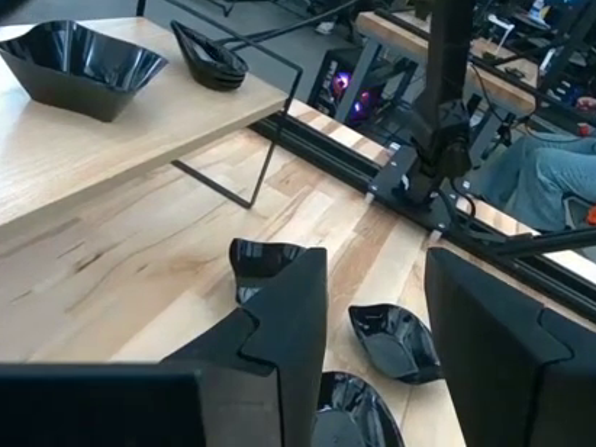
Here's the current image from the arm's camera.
I'd like the distance from the camera to the glossy black dish at (x=90, y=89). (in mm)
306
what is distance of the black plate at (x=393, y=333) to the camera
(in mm)
443
How far sideways must you move the gripper to be aligned with the glossy black dish at (x=90, y=89), in mm?
left 172
The black plate at (x=393, y=333) is to the right of the end effector, true?
yes
For pointing straight at the glossy black dish at (x=90, y=89), is the needed shift up or down in the camera frame?
up
